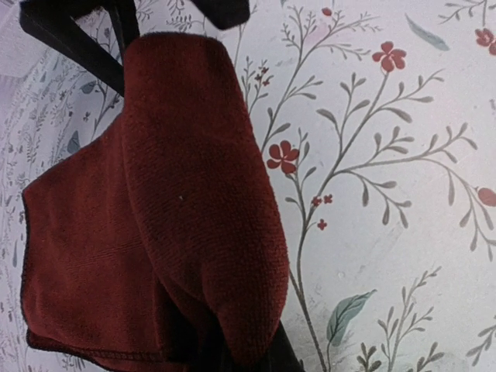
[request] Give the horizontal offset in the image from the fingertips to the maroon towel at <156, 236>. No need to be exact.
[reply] Left 0.03 m.
